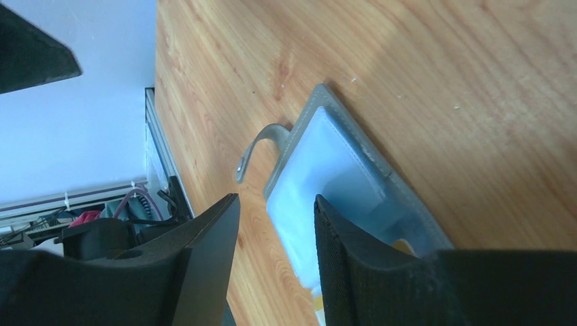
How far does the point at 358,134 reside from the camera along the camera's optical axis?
0.426ft

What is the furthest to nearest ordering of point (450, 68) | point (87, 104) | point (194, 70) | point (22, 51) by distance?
point (87, 104), point (194, 70), point (22, 51), point (450, 68)

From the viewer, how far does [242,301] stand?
0.31 meters

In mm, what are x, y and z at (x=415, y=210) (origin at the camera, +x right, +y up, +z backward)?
(51, -19, -114)

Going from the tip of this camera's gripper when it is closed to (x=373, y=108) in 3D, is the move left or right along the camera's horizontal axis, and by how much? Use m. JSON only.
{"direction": "right", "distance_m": 0.044}

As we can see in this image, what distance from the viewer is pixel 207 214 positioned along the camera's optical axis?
0.11 metres

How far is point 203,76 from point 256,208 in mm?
150

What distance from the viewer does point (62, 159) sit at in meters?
0.60

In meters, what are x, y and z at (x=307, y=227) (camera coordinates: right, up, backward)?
(0.013, -0.038, -0.165)

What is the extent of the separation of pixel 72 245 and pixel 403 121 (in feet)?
1.30

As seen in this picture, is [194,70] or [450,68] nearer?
[450,68]

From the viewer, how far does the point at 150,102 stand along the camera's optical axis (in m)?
0.57

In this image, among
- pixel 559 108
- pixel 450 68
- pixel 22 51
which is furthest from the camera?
pixel 22 51

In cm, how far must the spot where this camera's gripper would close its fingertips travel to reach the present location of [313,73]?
7.0

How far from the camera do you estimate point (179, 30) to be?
0.34 m

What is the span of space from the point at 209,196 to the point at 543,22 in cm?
31.9

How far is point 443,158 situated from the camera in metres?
0.10

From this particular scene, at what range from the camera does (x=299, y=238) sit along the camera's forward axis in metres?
0.18

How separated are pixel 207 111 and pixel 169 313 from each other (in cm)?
26.1

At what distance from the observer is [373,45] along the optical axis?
0.12 metres

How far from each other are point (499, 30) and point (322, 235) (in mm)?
84

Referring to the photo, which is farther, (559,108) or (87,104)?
(87,104)

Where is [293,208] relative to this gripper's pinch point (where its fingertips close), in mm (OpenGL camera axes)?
(11, -9, -25)

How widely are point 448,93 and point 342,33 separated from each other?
0.191 feet

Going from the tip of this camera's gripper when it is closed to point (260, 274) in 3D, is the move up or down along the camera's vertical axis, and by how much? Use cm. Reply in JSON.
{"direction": "down", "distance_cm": 8.1}

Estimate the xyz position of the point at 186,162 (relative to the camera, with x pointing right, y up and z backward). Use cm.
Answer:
(-14.0, -0.2, -41.1)

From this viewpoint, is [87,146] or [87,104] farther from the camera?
[87,146]
